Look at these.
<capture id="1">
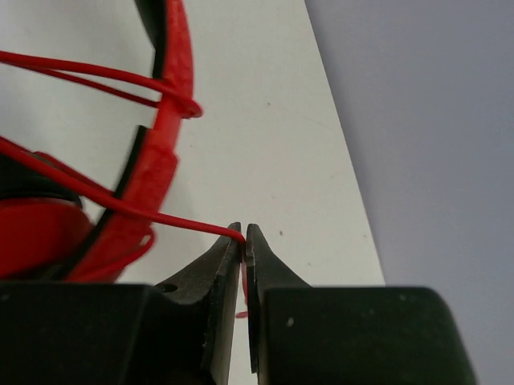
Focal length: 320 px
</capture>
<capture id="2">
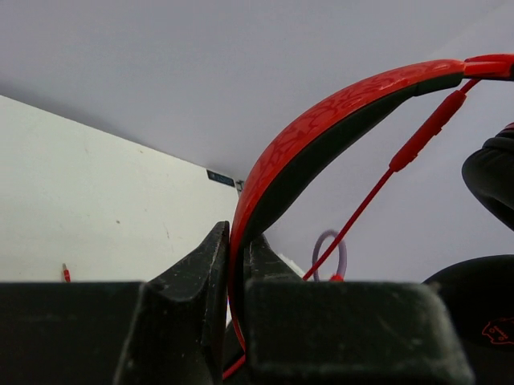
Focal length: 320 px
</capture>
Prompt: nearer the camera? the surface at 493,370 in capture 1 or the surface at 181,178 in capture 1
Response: The surface at 181,178 in capture 1.

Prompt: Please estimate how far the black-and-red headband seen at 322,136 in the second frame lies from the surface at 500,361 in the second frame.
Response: 12.7 centimeters.

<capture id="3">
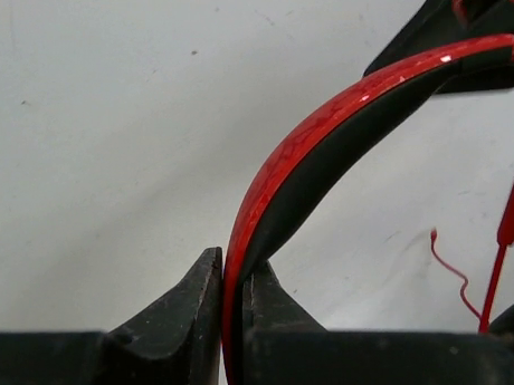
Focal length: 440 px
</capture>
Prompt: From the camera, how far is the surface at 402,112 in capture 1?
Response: 52.3 centimeters.

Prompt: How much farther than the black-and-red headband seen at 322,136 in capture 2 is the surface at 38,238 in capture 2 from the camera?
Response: 38.0 centimeters.

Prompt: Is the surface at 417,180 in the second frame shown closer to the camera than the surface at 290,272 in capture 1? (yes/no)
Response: No.

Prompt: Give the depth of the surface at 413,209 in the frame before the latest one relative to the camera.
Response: 70.0 centimeters.

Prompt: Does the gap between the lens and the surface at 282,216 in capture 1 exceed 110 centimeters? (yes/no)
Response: No.

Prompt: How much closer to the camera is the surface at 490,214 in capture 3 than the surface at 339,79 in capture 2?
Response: 21.2 centimeters.

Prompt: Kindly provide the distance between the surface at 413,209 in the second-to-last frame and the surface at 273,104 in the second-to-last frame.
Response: 40.3 centimeters.

